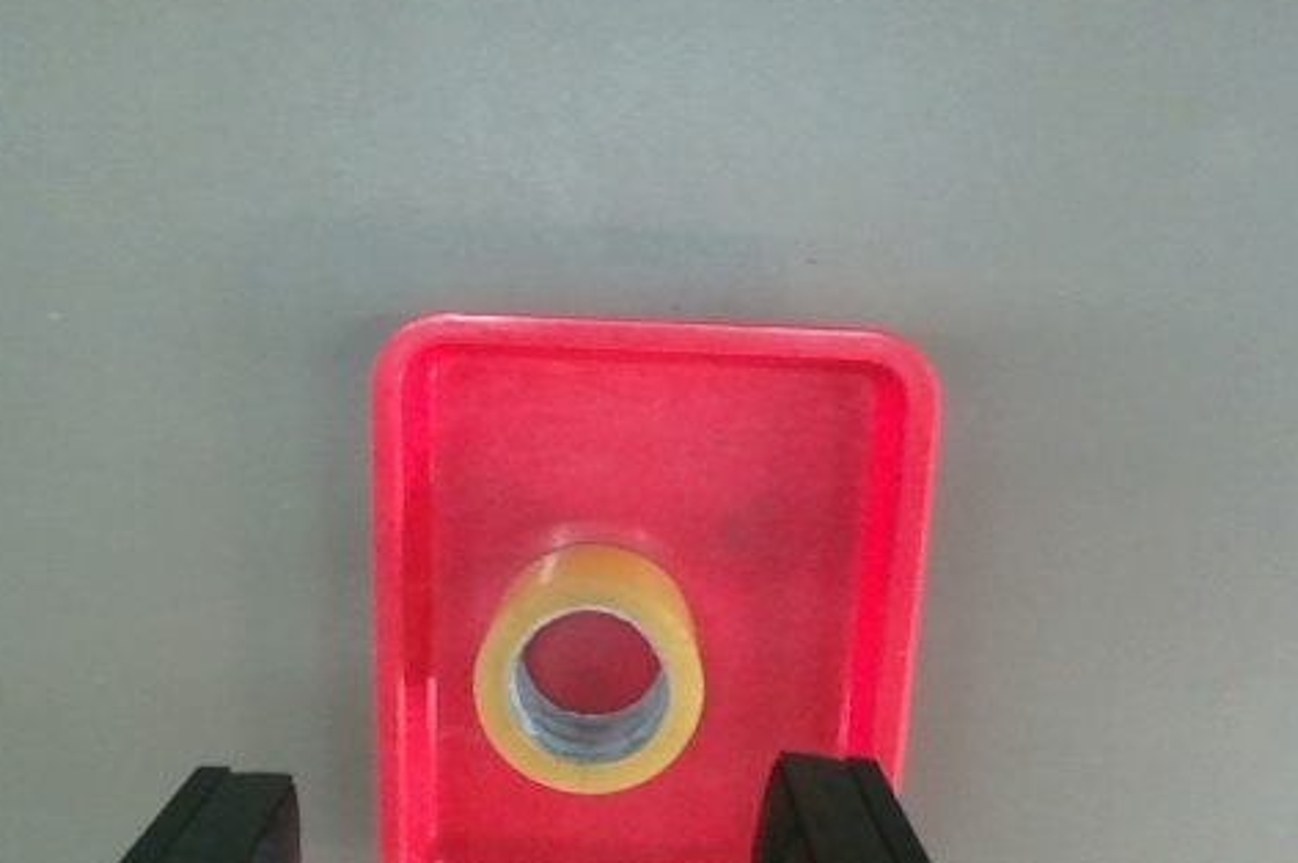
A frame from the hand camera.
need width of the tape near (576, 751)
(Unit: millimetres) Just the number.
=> 107
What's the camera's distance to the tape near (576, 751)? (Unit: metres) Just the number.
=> 0.528
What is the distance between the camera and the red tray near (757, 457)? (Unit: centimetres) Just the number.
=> 53.2
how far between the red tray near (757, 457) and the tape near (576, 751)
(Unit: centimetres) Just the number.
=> 17.2
